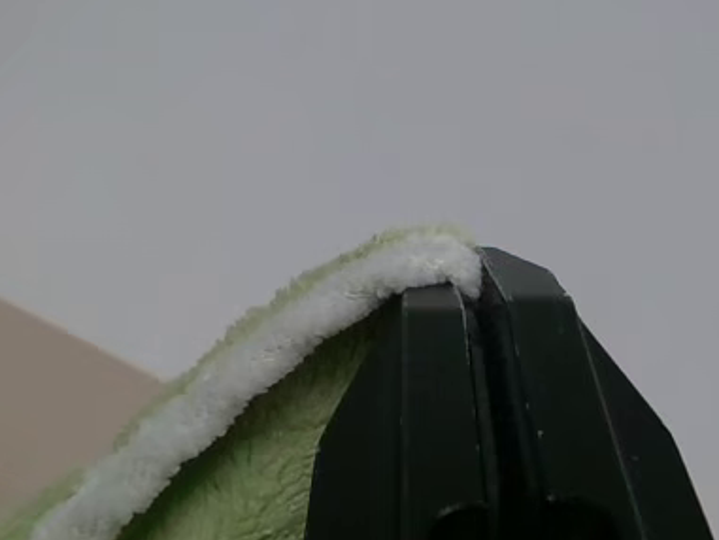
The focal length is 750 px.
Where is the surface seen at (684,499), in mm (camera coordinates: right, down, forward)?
(28, 20, 63)

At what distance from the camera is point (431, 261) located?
8.4 centimetres

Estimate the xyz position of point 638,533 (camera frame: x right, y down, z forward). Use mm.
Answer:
(22, 21, 58)

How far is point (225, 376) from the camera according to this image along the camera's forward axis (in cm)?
8.4

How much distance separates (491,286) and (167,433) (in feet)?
0.129

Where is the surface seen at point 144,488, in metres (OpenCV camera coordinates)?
(-0.024, 0.024, 0.084)

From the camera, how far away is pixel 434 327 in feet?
0.247

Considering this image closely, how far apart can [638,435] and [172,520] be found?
53 millimetres

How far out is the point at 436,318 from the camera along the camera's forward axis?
7.6 centimetres

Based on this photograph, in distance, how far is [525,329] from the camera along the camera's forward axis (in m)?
0.074

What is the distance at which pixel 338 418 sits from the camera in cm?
7.1

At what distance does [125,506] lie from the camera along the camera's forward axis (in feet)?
0.276

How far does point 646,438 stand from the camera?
0.220 ft

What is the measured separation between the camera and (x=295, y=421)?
8.7cm
